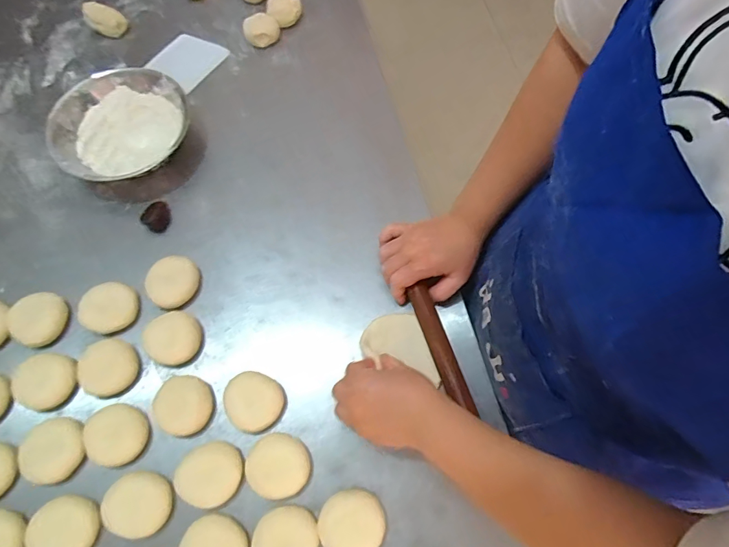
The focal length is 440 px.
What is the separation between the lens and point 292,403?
516 mm

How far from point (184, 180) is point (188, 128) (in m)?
0.076

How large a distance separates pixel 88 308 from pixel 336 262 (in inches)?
12.34

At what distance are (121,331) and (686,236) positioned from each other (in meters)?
0.578

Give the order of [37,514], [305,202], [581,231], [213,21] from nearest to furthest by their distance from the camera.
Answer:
[581,231] → [37,514] → [305,202] → [213,21]

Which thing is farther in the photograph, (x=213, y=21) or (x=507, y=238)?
(x=213, y=21)

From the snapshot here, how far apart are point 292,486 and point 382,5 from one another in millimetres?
1962

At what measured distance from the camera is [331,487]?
488 mm

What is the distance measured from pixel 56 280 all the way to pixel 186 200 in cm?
19.6

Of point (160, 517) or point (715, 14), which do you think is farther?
point (160, 517)

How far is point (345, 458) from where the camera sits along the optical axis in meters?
0.497

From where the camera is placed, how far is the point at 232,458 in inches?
19.43

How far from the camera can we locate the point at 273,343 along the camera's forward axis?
0.543 m

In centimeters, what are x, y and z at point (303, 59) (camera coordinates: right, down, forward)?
(-10.3, -36.1, 73.9)

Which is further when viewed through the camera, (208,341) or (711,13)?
(208,341)

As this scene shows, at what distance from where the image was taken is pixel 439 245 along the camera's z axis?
0.518 meters

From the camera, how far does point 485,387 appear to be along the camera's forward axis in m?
0.527

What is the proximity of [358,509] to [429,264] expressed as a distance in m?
0.279

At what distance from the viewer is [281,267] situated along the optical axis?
1.902 ft

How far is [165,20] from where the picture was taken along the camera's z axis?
76.5 centimetres

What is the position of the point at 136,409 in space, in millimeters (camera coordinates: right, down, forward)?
(-268, 161, 516)

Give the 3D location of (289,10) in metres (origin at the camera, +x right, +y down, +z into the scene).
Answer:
(-0.127, -0.443, 0.739)

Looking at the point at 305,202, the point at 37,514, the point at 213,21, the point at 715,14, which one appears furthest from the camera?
the point at 213,21
